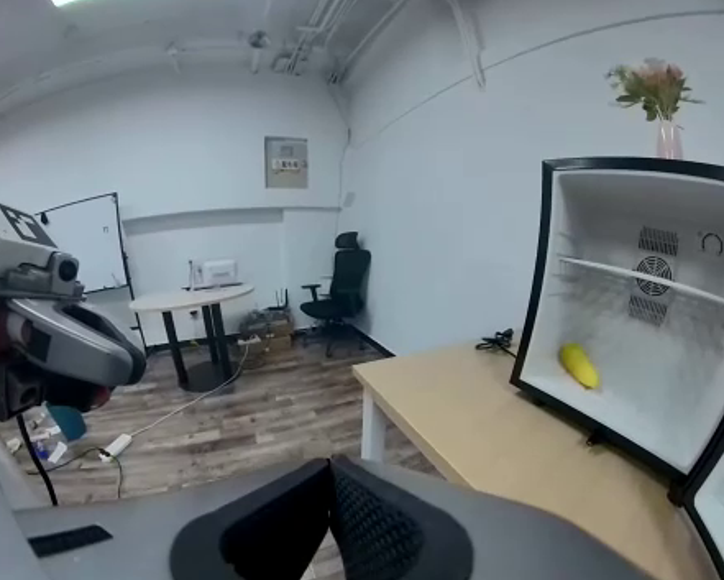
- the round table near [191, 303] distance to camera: 1.4 metres
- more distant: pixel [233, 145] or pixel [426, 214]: pixel [233, 145]
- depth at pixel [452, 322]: 1.6 metres
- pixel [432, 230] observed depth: 1.7 metres
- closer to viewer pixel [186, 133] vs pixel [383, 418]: pixel [383, 418]
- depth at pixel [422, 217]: 1.8 metres
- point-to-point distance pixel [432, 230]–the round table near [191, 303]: 1.7 metres
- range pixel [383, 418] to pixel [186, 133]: 2.9 metres
